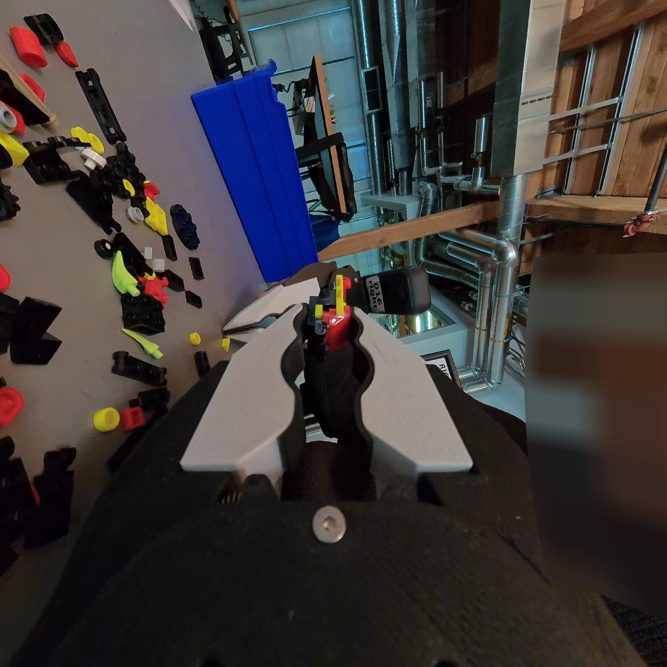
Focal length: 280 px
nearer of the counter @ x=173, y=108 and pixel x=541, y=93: the counter @ x=173, y=108
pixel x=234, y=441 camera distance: 2.7 inches
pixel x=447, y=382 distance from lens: 3.4 inches
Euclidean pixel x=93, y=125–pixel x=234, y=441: 6.6 inches
